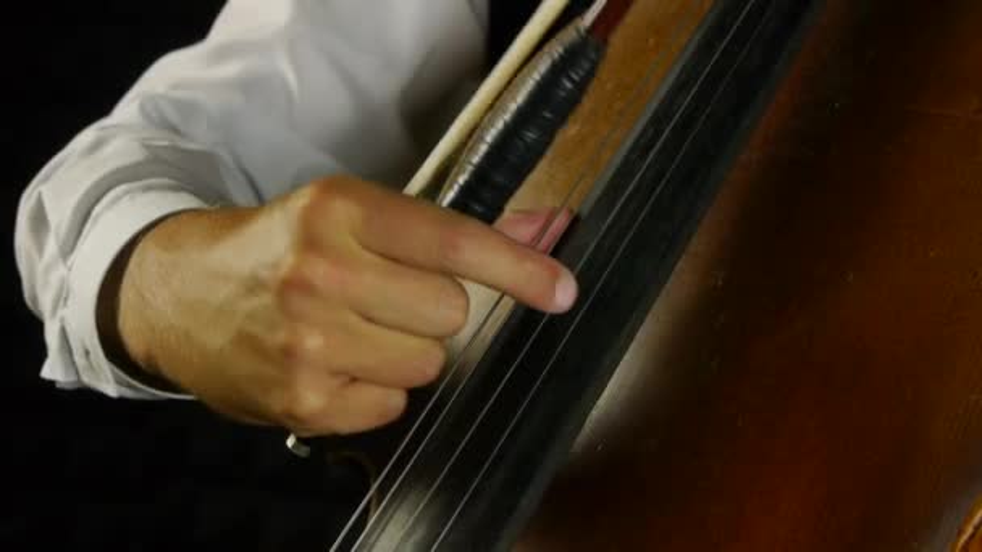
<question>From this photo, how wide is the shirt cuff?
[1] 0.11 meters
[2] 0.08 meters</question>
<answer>2</answer>
